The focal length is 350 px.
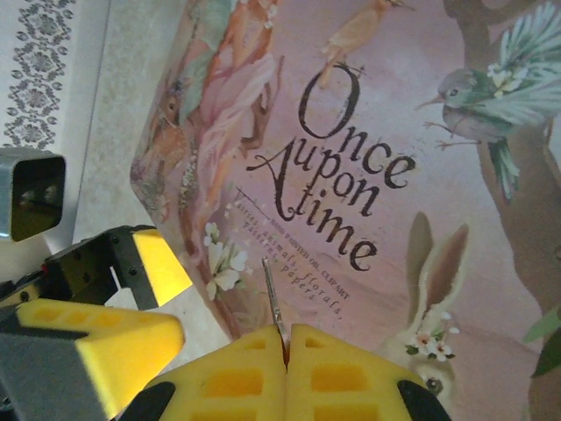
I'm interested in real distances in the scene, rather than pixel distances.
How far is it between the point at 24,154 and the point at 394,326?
0.187 m

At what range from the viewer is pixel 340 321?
11.4 cm

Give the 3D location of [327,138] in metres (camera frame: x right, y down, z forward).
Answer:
(0.017, -0.027, 0.123)

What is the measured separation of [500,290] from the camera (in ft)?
0.271

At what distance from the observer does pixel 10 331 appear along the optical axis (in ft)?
0.407

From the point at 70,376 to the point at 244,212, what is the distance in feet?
0.295

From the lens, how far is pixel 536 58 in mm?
81

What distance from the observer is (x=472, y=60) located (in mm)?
91

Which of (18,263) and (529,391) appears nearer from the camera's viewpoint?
(529,391)

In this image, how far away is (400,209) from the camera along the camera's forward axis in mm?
102

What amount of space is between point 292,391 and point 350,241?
0.061 m

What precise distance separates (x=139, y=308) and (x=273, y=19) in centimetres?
20.5

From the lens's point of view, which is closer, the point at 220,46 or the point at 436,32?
the point at 436,32

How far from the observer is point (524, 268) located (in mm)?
79

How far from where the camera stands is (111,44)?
0.534 m

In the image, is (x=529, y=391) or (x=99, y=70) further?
(x=99, y=70)

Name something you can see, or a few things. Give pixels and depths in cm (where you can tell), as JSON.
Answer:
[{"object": "tin lid", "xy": [421, 131], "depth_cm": 9.9}, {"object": "key", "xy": [271, 294]}]

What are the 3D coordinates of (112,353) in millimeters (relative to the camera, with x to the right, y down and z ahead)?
(-62, 51, 127)
